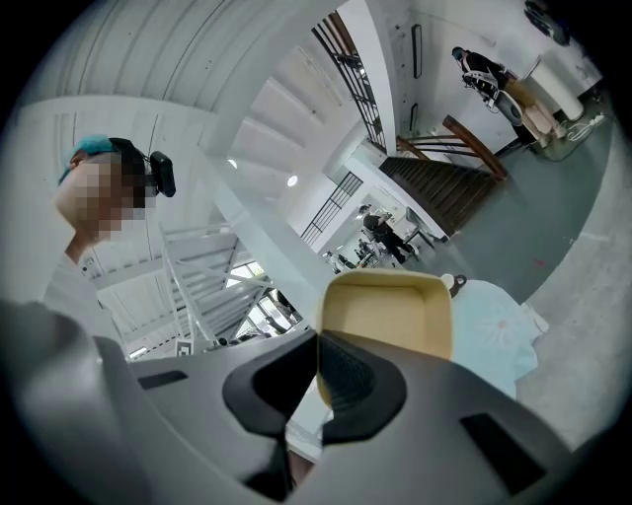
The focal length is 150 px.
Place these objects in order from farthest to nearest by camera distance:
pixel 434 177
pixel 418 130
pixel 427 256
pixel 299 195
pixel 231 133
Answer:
1. pixel 299 195
2. pixel 418 130
3. pixel 434 177
4. pixel 427 256
5. pixel 231 133

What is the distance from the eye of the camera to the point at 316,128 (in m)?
5.301

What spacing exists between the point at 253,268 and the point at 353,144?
7.394m

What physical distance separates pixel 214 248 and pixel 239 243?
218 mm

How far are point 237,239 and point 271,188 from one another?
18.015 feet

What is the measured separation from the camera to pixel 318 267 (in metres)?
0.872

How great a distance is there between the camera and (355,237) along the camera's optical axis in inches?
271.36

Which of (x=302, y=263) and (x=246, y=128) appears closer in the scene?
(x=302, y=263)

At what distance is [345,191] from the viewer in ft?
19.965

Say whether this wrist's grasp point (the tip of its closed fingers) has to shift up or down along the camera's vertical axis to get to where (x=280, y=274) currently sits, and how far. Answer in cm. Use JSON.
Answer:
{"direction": "down", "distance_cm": 5.8}

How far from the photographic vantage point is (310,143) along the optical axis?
5901 mm

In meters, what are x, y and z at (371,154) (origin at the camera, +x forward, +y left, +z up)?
(5.676, -2.360, 4.470)

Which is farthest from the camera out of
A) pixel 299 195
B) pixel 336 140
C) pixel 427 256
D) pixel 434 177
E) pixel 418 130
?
pixel 299 195

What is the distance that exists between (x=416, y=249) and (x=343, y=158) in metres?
5.542

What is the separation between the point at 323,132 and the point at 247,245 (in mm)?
7227

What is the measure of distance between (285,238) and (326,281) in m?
0.350

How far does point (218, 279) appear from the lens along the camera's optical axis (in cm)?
136.0

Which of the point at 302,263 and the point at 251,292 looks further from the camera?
the point at 251,292

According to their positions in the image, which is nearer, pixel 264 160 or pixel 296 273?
pixel 296 273

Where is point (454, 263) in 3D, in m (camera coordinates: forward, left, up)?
(1.358, -1.562, -0.103)

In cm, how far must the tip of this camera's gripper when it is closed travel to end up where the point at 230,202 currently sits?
106.1

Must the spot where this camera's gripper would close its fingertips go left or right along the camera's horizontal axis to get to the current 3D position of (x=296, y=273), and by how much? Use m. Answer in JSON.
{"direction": "left", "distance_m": 0.105}

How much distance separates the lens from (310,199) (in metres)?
6.666

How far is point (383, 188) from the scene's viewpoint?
8.981ft

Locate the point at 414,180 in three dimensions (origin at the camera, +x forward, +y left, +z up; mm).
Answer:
(3223, -2466, 1936)

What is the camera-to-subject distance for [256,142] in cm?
408.1

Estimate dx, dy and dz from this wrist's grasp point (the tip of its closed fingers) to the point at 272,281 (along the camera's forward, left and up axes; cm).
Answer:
(75.4, 27.1, -10.7)
